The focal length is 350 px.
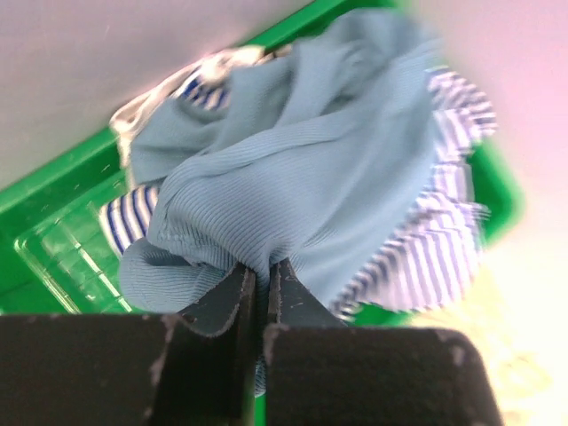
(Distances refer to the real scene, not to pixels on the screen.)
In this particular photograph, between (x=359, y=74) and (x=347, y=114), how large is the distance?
0.124ft

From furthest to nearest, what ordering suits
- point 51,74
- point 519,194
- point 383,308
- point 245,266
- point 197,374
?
point 519,194 → point 383,308 → point 51,74 → point 245,266 → point 197,374

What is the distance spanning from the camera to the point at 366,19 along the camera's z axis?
0.697ft

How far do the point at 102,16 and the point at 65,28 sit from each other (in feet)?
0.049

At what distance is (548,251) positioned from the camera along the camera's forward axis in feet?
1.006

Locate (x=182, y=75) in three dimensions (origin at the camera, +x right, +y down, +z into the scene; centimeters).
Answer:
(-6.3, -8.8, 21.7)

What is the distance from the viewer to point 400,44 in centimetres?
21.1

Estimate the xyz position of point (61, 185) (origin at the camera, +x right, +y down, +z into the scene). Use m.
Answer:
(-0.143, -0.020, 0.223)

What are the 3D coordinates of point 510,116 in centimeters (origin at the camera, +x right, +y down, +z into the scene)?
(17.6, -7.6, 26.5)

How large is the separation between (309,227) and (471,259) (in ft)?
0.600

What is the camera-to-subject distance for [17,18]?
0.113 m

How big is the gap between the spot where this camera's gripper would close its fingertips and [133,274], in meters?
0.060

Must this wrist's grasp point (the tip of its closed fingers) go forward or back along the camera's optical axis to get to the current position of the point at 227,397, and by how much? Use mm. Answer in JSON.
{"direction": "back", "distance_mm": 87}

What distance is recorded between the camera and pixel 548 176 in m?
0.267

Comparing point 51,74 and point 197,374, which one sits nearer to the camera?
point 197,374

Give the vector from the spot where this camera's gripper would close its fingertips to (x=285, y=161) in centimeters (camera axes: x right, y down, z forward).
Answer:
(0.7, -4.2, 0.5)

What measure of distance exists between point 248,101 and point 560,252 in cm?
29.5

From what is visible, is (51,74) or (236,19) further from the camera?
(236,19)

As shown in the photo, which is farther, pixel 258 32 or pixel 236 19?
pixel 258 32

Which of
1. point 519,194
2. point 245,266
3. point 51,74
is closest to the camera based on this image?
point 245,266

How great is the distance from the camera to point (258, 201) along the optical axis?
0.136 metres

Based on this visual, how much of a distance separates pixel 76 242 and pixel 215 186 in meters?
0.182

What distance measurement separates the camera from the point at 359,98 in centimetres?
19.4

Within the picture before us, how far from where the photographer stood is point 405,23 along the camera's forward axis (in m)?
0.215

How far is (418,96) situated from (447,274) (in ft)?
0.447

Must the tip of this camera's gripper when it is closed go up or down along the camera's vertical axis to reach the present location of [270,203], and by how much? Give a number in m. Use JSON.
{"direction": "up", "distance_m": 0.022}

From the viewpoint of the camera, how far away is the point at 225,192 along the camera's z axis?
0.446 ft
